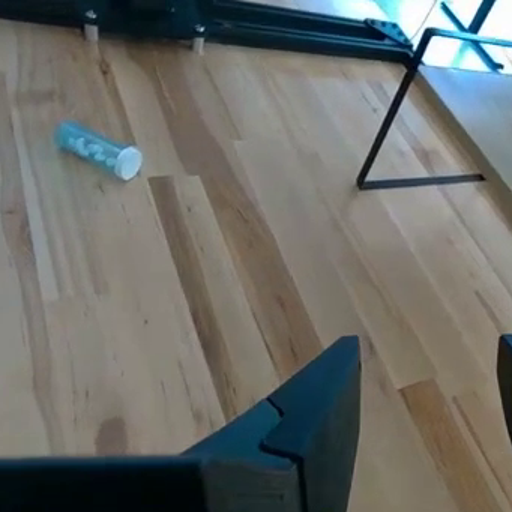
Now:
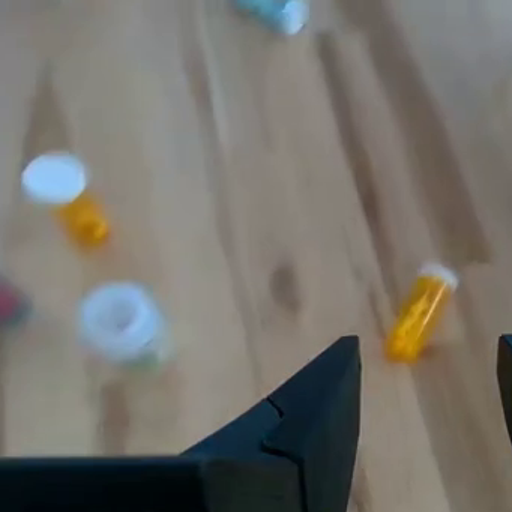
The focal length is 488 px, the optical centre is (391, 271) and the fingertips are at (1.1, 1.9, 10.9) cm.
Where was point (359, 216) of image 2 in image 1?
[199, 353]
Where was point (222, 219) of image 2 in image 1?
[40, 374]
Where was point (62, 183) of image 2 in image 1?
out of view
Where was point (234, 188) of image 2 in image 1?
[57, 338]
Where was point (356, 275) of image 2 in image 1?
[196, 417]
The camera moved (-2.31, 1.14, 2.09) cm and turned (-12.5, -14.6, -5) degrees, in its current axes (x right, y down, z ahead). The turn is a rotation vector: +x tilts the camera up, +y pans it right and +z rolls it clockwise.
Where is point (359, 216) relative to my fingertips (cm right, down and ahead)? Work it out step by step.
Same point in image 1: (199, 353)
Lens distortion: small, but the shift is too small to rely on once the turn is undone
Estimated depth ≈ 34.6 cm
Right of the camera = (x - centre x) × depth / focal length = (359 - 391) × 34.6 / 488 = -2.3 cm
Down from the camera = (y - centre y) × depth / focal length = (216 - 271) × 34.6 / 488 = -3.9 cm
From the fingertips = (right, down, depth) - fingertips = (-2.3, -3.9, 34.6) - (1.1, 1.9, 10.9) = (-3.4, -5.8, 23.7) cm
Between the fingers? no
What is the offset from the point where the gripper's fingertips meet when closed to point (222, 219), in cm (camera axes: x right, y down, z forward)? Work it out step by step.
Same point in image 1: (40, 374)
Lens distortion: small, but the shift is too small to rely on once the turn is undone
Estimated depth ≈ 32.2 cm
Right of the camera = (x - centre x) × depth / focal length = (222 - 391) × 32.2 / 488 = -11.2 cm
Down from the camera = (y - centre y) × depth / focal length = (219 - 271) × 32.2 / 488 = -3.4 cm
From the fingertips = (right, down, depth) - fingertips = (-11.2, -3.4, 32.2) - (1.1, 1.9, 10.9) = (-12.3, -5.3, 21.3) cm
Between the fingers? no
